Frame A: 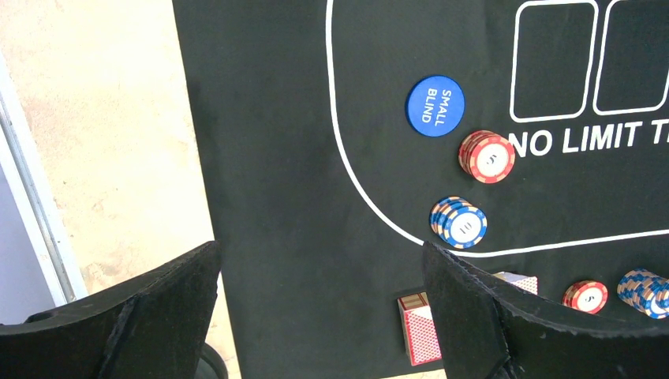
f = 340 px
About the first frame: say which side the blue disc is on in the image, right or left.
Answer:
Right.
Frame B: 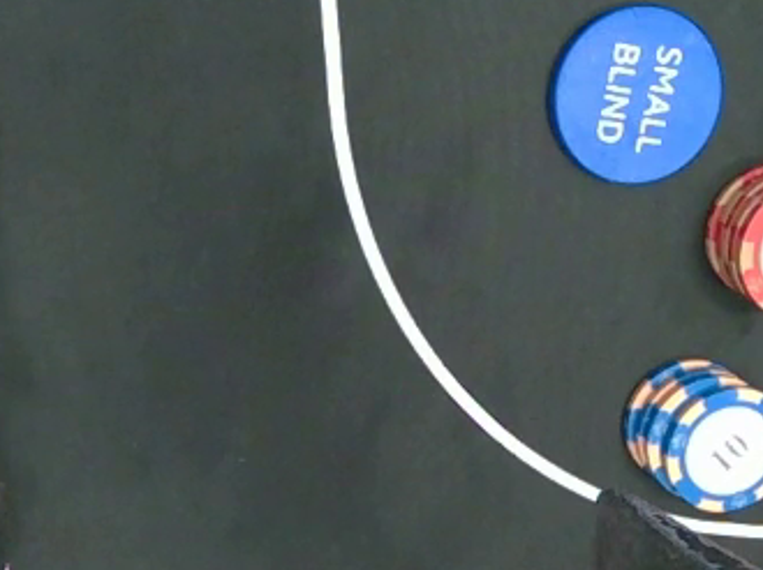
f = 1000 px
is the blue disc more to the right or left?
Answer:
Right.
